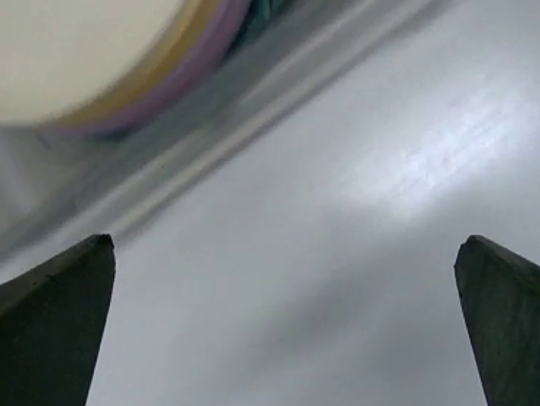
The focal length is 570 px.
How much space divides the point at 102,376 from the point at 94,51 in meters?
0.202

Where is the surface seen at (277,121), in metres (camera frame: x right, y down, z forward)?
(0.004, -0.048, 0.328)

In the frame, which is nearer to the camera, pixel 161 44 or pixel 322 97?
pixel 161 44

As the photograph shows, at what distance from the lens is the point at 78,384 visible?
0.127 meters

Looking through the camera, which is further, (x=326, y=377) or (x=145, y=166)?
(x=145, y=166)

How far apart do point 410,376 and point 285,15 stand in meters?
0.212

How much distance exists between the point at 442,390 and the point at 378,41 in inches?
7.55

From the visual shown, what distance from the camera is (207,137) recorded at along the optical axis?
0.341m

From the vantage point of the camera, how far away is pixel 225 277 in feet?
1.112

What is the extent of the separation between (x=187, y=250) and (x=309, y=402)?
111 millimetres

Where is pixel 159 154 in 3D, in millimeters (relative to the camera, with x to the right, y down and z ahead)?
(-67, -30, 350)

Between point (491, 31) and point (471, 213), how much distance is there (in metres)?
0.098

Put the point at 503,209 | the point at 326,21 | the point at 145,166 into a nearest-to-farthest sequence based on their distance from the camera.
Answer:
1. the point at 503,209
2. the point at 326,21
3. the point at 145,166

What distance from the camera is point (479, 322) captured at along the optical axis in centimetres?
13.1

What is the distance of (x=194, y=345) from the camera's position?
1.132 feet

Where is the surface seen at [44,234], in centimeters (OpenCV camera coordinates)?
(-14.5, 2.0, 37.4)

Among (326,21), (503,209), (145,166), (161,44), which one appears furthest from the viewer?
(145,166)

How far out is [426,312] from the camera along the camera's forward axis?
30.5 centimetres

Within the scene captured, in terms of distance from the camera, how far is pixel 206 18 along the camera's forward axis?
0.807 ft

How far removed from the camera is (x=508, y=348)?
11.4 centimetres

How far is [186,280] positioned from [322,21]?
0.172 metres

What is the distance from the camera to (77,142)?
1.202 feet

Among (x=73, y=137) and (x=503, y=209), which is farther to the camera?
(x=73, y=137)
